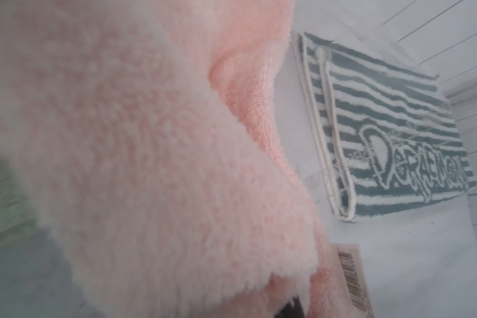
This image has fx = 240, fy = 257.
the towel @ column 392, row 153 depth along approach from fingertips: 0.177 meters
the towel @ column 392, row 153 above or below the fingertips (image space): Above
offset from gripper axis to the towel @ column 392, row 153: Right: 0.140 meters, then down: 0.044 meters
